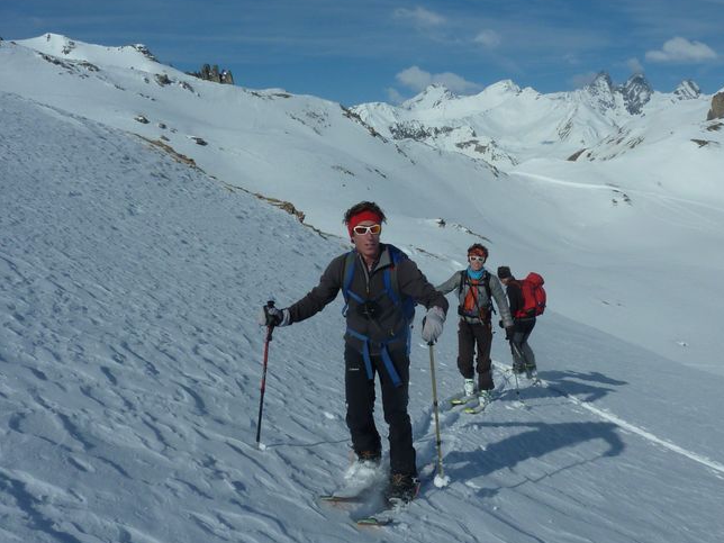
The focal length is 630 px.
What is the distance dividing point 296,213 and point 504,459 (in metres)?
19.8

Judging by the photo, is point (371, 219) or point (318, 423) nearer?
point (371, 219)

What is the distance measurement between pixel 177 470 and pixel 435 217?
41.3m

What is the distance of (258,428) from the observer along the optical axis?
667 cm

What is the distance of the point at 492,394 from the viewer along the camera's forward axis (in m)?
11.3

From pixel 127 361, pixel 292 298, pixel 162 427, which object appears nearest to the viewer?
pixel 162 427

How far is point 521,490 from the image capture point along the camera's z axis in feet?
23.2

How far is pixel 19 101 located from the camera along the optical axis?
21592 millimetres

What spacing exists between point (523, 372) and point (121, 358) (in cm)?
775

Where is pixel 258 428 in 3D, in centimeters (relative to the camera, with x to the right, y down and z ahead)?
(-105, 162, 667)

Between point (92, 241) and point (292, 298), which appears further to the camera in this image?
point (292, 298)

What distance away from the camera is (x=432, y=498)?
6189 mm

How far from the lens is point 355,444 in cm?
603

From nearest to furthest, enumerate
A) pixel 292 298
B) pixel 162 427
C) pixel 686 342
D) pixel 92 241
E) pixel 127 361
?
pixel 162 427
pixel 127 361
pixel 92 241
pixel 292 298
pixel 686 342

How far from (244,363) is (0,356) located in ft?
10.7

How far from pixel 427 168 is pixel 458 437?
53.7 metres

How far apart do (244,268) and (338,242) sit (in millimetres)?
9878

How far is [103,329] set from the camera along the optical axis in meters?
8.32

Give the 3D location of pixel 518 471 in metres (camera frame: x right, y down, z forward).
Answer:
(1.95, 2.47, 7.70)

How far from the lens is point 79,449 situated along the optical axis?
5.32 metres

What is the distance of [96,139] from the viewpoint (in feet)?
68.3

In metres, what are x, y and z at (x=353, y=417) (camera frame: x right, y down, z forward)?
(-0.06, 1.35, 5.88)
